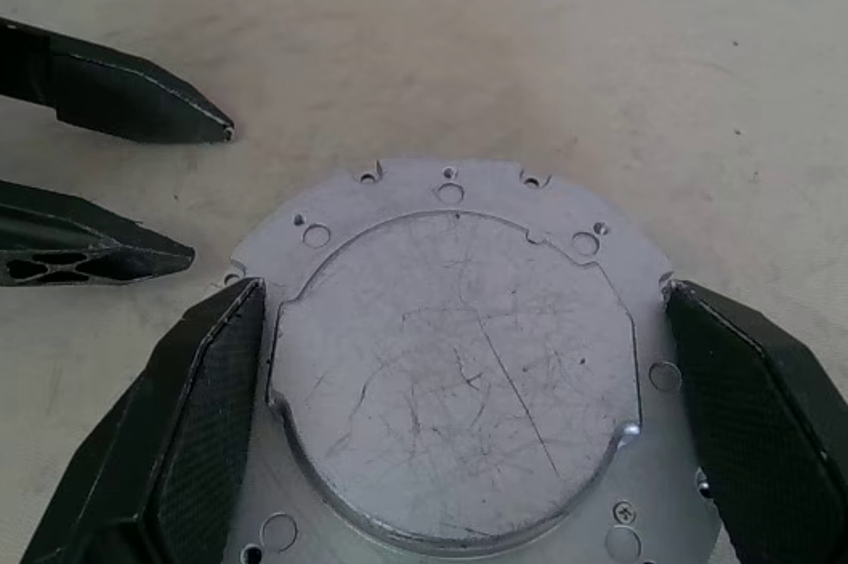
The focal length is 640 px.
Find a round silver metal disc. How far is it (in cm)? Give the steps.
Location: (468, 430)
Edge pixels: (266, 376), (677, 376)
Apparent size = 677 - 266 = 411 px
True size ≈ 6.2 cm
Distance = focal length × true size / apparent size = 640 × 6.2 / 411 = 9.7 cm
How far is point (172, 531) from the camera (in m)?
0.063
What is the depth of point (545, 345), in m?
0.097
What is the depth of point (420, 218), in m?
0.111
